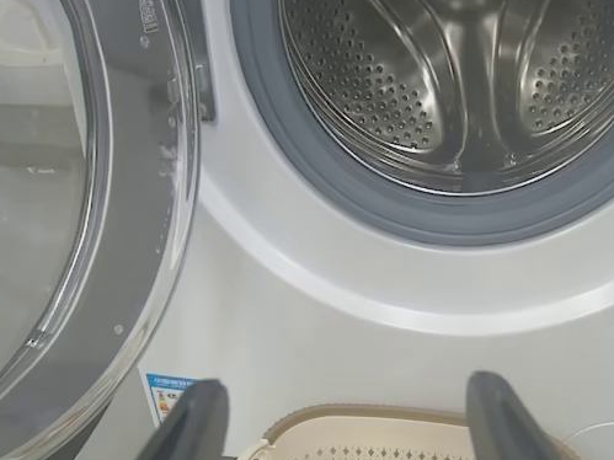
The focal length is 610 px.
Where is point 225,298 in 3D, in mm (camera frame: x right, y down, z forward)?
(-71, 62, 540)

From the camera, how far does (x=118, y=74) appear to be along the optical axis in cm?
32.9

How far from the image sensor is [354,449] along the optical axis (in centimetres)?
56.1

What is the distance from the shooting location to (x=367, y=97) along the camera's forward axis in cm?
47.7

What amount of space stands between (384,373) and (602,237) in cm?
22.3

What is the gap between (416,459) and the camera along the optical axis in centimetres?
55.5

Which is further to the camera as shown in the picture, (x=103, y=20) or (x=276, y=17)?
(x=276, y=17)

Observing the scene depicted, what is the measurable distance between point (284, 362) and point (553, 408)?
0.252 m

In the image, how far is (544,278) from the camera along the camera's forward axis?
0.485 metres

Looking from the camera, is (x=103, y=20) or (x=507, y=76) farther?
(x=507, y=76)

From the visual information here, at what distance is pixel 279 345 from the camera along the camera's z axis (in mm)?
554

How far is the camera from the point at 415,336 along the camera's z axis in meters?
0.519

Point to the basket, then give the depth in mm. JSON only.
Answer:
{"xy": [327, 458], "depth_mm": 562}

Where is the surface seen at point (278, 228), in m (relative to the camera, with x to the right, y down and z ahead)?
(-0.023, 0.000, 0.511)

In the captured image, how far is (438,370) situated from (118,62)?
366mm

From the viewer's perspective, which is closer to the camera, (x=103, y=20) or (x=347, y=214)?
(x=103, y=20)

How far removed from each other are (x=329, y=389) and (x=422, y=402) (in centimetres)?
9.0

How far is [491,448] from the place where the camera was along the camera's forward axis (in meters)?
0.086
